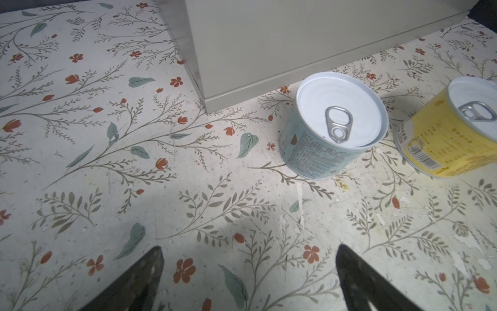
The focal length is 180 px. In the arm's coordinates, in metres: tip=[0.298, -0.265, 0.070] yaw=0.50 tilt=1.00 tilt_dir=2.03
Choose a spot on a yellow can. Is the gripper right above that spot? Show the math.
Yellow can: at (446, 140)
Spot straight below the gripper: (243, 259)
Gap right in the image: about 0.184 m
Gap up in the image: about 0.086 m
Image right, in the arm's axes = (cos(yaw), sin(yaw)) = (cos(0.50), sin(0.50)) = (0.878, 0.479)
Image up, in the arm's axes = (-sin(yaw), cos(yaw)) = (-0.479, 0.878)
Move = gap right * image right + gap up * image up = 0.184 * (0.878, 0.479) + 0.086 * (-0.479, 0.878) = (0.120, 0.164) m
Goal = tip + move = (0.298, -0.265) + (0.120, 0.164) = (0.418, -0.101) m
Length of the move = sqrt(0.120^2 + 0.164^2) = 0.203 m
Lined up (within 0.02 m)? 0.203 >= 0.02, so no
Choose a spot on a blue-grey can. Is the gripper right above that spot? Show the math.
Blue-grey can: at (337, 123)
Spot straight below the gripper: (243, 259)
Gap right in the image: about 0.070 m
Gap up in the image: about 0.085 m
Image right, in the arm's axes = (cos(yaw), sin(yaw)) = (cos(0.50), sin(0.50)) = (0.878, 0.479)
Image up, in the arm's axes = (-sin(yaw), cos(yaw)) = (-0.479, 0.878)
Move = gap right * image right + gap up * image up = 0.070 * (0.878, 0.479) + 0.085 * (-0.479, 0.878) = (0.021, 0.108) m
Goal = tip + move = (0.298, -0.265) + (0.021, 0.108) = (0.319, -0.157) m
Length of the move = sqrt(0.021^2 + 0.108^2) = 0.110 m
Lined up (within 0.02 m)? 0.110 >= 0.02, so no
